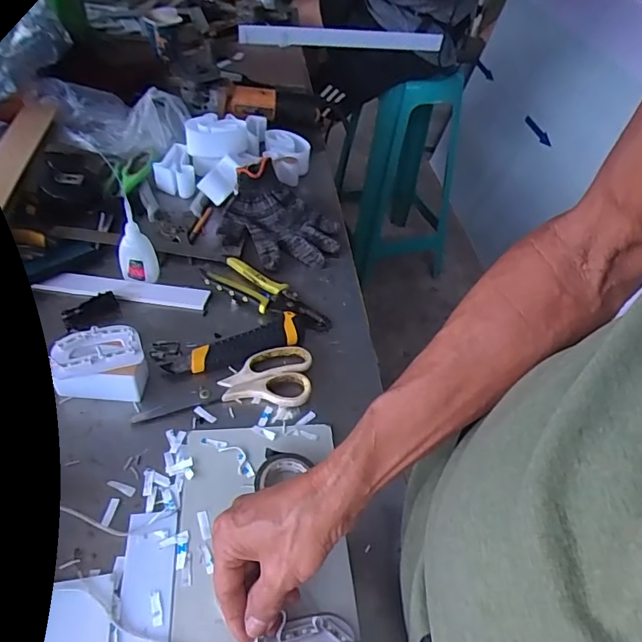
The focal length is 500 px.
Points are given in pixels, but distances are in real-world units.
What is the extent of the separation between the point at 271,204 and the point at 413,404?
0.463 meters

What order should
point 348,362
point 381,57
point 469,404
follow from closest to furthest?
point 469,404 < point 348,362 < point 381,57

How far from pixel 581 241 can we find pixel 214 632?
1.234 feet

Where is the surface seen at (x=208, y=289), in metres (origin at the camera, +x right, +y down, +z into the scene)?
(-0.139, -0.039, 0.623)

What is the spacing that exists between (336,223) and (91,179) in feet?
1.193

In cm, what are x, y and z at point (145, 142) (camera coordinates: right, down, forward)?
(-27.9, -28.3, 80.2)

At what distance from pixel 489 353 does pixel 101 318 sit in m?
0.443

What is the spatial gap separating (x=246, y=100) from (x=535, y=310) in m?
0.761

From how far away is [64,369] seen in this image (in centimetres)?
47.4

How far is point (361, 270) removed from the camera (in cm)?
173.8

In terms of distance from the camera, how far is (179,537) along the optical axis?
0.417 metres

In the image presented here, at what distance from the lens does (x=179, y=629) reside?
0.371m

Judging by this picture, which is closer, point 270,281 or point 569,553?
point 569,553

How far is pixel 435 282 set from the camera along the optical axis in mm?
1895

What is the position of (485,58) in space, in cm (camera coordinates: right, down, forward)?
(72.3, -115.2, 221.3)

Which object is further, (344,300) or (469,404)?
(344,300)

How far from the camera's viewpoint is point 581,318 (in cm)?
33.9

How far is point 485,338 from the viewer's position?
0.341 meters

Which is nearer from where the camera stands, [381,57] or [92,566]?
[92,566]

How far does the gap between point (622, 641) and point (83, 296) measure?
60.3 cm

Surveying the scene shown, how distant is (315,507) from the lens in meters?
0.323

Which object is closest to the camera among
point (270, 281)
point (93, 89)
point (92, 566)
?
point (92, 566)

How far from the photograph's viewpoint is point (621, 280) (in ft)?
1.107
